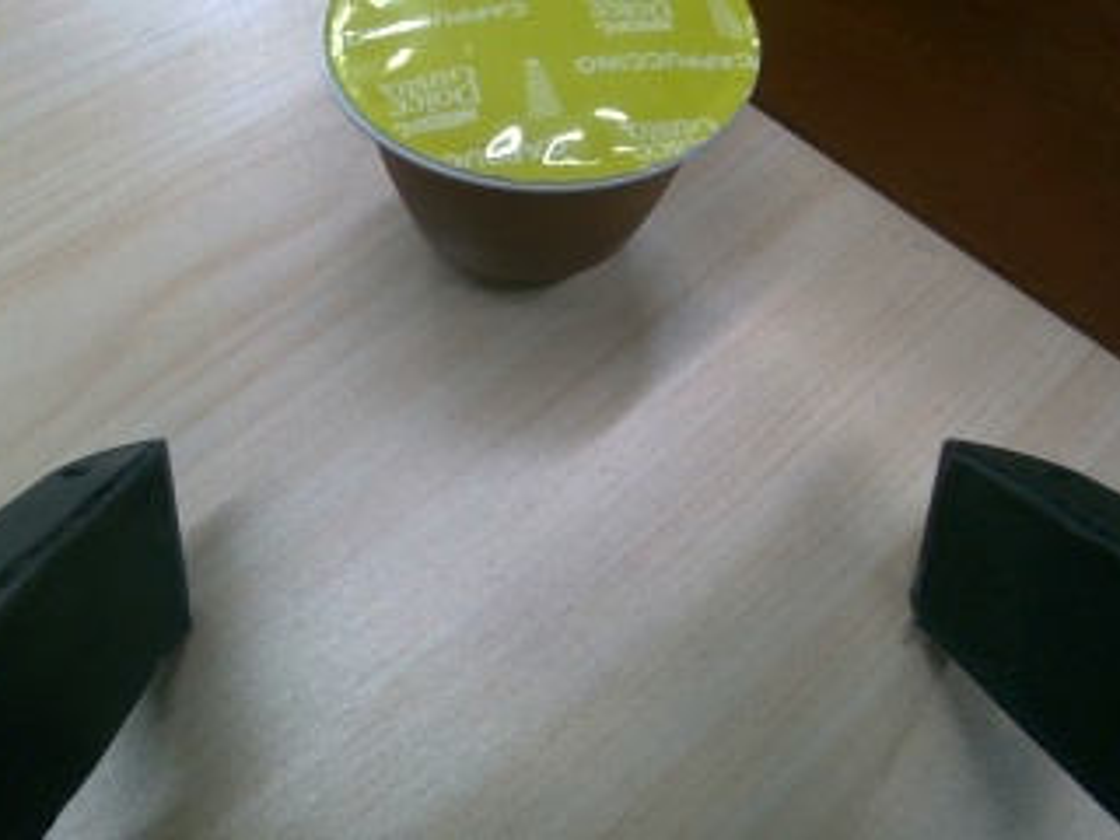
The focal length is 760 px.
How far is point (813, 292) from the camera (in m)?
0.122
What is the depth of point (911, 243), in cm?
12.6
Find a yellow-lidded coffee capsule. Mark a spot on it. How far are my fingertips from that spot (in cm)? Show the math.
Where the fingertips would meet: pixel (534, 470), depth ≈ 11.4 cm
Yellow-lidded coffee capsule: pixel (533, 96), depth ≈ 8.9 cm
Forward = object depth - fingertip depth = 8.9 - 11.4 = -2.5 cm
Right of the fingertips ≈ -0.2 cm
Down from the fingertips ≈ -4.5 cm
Straight-line distance = √(forward² + right² + down²) = √((-2.5)² + (-0.2)² + (-4.5)²) = 5.2 cm
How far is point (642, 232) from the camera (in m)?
0.128
